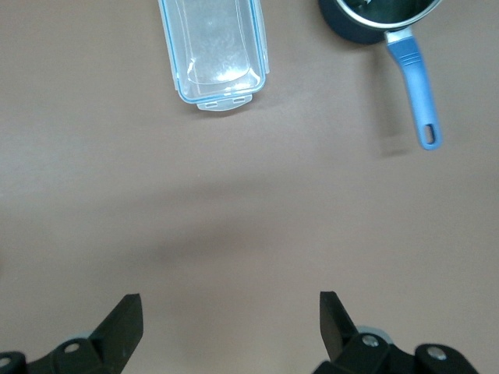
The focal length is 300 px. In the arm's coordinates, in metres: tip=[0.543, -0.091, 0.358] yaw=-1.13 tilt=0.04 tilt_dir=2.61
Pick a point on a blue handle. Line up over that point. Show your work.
Blue handle: at (412, 74)
Going straight down, the gripper lands at: (250, 193)
Offset right in the picture ≈ 0.224 m
Offset up in the picture ≈ 0.176 m
Picture right, in the arm's axes = (cos(yaw), sin(yaw)) = (cos(-1.13), sin(-1.13)) = (0.427, -0.904)
Picture up, in the arm's axes = (-sin(yaw), cos(yaw)) = (0.904, 0.427)
Move = offset right · picture right + offset up · picture up = 0.224 · (0.427, -0.904) + 0.176 · (0.904, 0.427) = (0.255, -0.127) m
Goal = tip + move = (0.543, -0.091) + (0.255, -0.127) = (0.798, -0.218) m
Distance to move = √(0.255² + (-0.127)²) = 0.285 m
Lined up before the move (within 0.02 m)? 0.285 ≥ 0.02, so no
